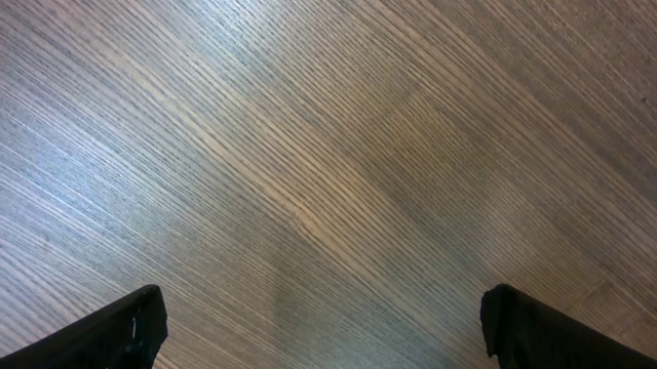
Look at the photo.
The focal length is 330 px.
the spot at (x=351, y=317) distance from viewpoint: 8 in
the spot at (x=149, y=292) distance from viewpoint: 3 in
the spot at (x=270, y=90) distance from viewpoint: 7 in
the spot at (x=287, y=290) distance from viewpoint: 8 in
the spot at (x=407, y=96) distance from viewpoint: 7 in
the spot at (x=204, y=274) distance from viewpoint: 8 in
